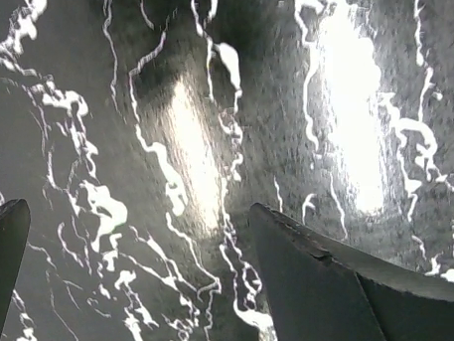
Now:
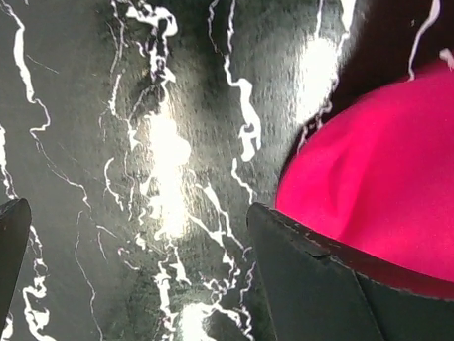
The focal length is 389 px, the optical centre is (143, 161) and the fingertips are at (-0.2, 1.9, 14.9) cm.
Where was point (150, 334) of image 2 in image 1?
out of view
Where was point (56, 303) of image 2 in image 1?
out of view
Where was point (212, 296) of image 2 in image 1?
[179, 334]
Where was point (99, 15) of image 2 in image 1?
[21, 105]
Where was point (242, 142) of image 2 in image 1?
[170, 198]
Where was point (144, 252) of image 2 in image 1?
[110, 300]
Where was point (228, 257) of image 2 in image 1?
[185, 299]
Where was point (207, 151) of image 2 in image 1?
[141, 209]
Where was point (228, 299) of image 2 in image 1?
[195, 336]
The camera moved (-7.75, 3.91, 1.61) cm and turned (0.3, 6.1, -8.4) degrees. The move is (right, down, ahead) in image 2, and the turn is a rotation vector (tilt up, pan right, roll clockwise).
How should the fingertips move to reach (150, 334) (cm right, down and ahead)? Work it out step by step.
Match in image 1: out of view, so can't triangulate
Estimated depth ≈ 32.1 cm
Right of the camera = (x − centre x) × depth / focal length = (150 − 143) × 32.1 / 389 = 0.6 cm
Down from the camera = (y − centre y) × depth / focal length = (334 − 161) × 32.1 / 389 = 14.3 cm
Offset = (right, down, depth) − fingertips = (0.6, 14.3, 32.1) − (-0.2, 1.9, 14.9) = (0.8, 12.4, 17.2) cm
Would closing now pinch that exact spot? no
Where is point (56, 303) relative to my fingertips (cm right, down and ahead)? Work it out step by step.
Match in image 1: out of view, so can't triangulate
Estimated depth ≈ 32.8 cm
Right of the camera = (x − centre x) × depth / focal length = (56 − 143) × 32.8 / 389 = -7.3 cm
Down from the camera = (y − centre y) × depth / focal length = (303 − 161) × 32.8 / 389 = 12.0 cm
Offset = (right, down, depth) − fingertips = (-7.3, 12.0, 32.8) − (-0.2, 1.9, 14.9) = (-7.1, 10.1, 17.9) cm
Would closing now pinch that exact spot? no
